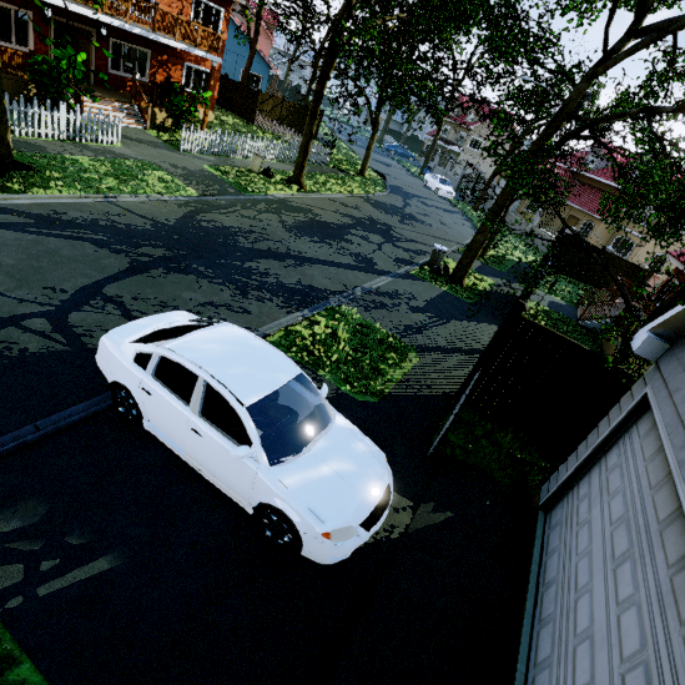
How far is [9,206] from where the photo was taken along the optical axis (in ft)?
31.3

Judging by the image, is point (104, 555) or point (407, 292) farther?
point (407, 292)

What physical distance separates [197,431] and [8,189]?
9477mm

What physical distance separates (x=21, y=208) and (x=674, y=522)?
42.6 ft

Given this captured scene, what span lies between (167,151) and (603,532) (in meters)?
19.2

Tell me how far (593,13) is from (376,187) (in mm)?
18848

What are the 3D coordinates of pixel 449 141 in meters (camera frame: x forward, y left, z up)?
(51.77, -14.48, 26.98)

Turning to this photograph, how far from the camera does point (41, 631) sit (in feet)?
12.4

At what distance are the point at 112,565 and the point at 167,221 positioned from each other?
9.77m

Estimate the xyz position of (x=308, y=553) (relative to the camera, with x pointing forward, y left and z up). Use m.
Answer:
(4.73, 0.37, -2.42)

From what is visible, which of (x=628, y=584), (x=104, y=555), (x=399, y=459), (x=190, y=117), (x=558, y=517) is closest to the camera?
(x=628, y=584)

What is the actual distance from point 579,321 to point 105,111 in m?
22.1

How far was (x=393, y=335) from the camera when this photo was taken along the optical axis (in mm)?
10456

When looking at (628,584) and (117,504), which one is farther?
(117,504)

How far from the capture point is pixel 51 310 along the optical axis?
7222 millimetres

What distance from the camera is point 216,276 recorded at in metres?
10.1

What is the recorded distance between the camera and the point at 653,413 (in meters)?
4.78

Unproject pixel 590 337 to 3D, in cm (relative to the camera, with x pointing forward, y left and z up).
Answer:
(1579, -1013, 21)

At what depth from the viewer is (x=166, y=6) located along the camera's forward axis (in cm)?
1881

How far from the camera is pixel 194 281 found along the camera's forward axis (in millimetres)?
9549

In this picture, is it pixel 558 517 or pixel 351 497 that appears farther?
pixel 558 517

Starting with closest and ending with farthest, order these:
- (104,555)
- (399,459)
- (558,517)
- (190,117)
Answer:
(104,555), (558,517), (399,459), (190,117)

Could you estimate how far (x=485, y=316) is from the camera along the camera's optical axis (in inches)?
550
